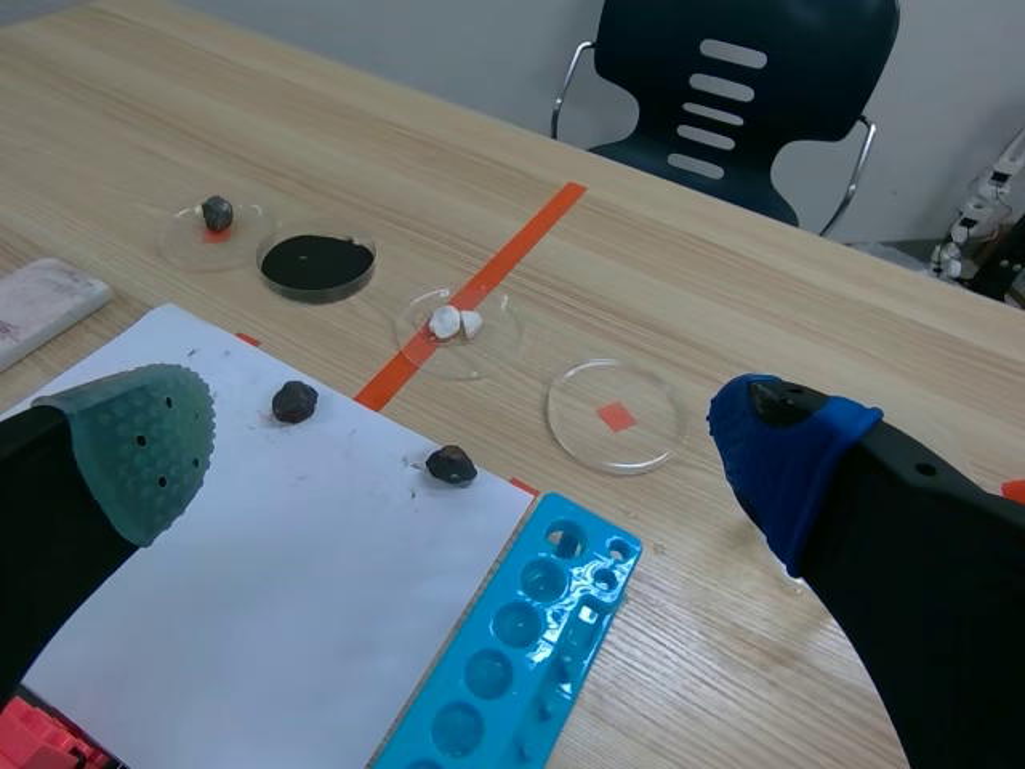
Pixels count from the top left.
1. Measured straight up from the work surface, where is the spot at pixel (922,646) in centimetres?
25.4 centimetres
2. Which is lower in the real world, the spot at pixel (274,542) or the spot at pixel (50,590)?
The spot at pixel (274,542)
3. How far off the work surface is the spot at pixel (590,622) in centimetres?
6.5 centimetres
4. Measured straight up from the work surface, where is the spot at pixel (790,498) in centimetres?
24.7 centimetres
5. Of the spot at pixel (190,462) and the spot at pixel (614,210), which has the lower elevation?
The spot at pixel (614,210)
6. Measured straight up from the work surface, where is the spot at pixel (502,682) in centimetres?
7.0 centimetres
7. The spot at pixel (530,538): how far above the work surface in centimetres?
7.4 centimetres
